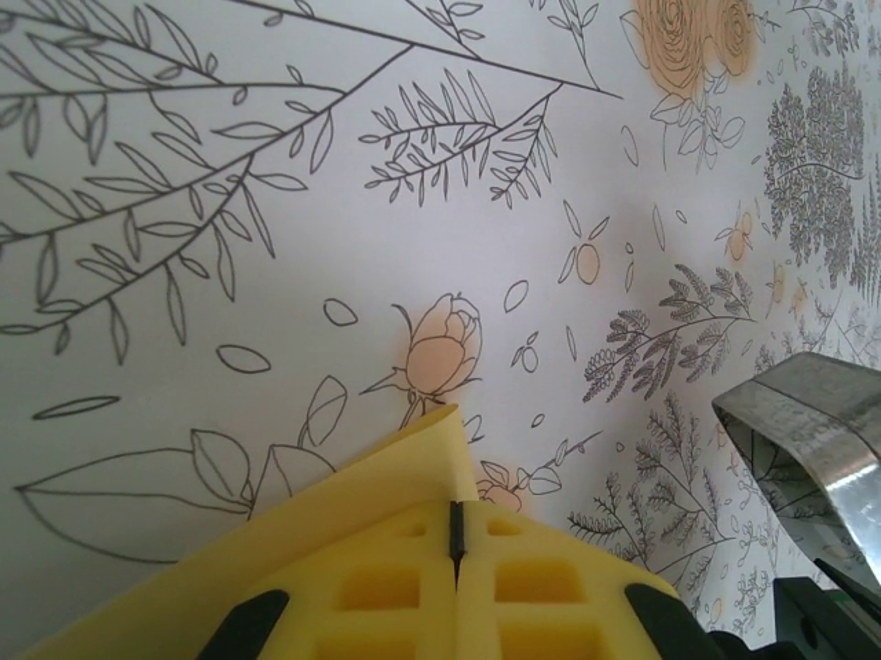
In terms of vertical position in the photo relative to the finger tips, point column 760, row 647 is further down.
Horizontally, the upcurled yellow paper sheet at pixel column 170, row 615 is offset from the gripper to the left.
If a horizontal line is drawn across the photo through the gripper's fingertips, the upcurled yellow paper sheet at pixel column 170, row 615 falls below it.
